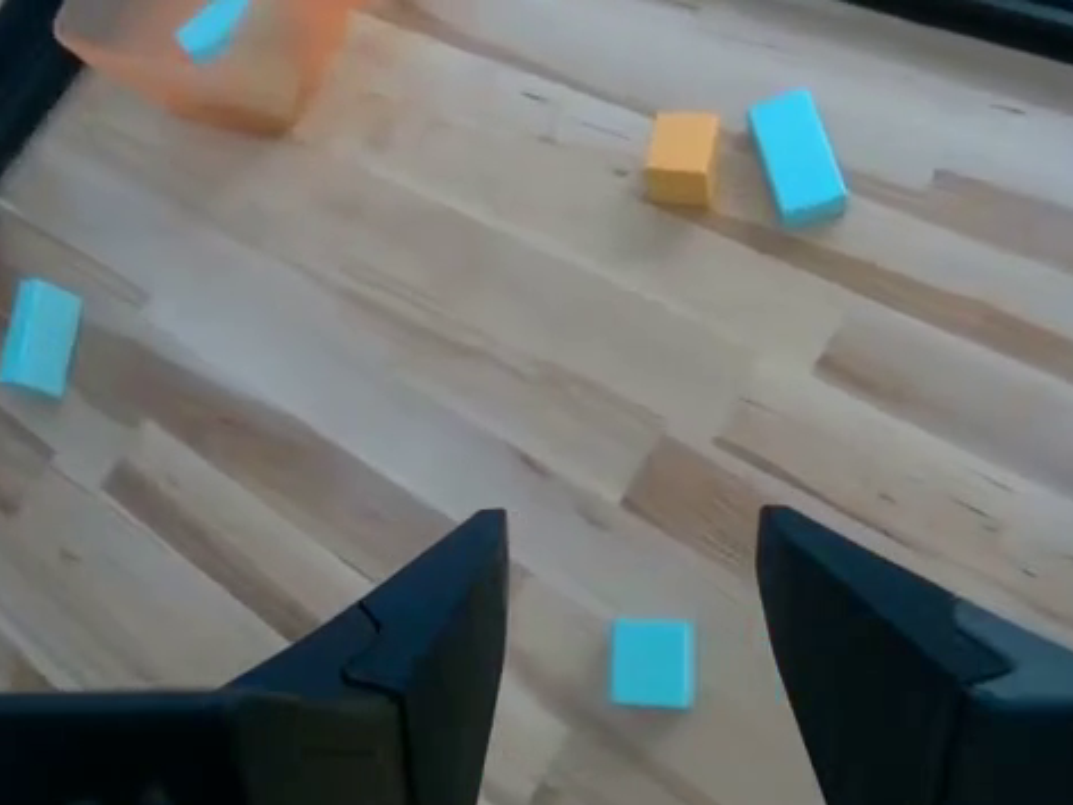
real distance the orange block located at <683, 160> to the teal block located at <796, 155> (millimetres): 53
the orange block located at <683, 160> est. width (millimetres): 33
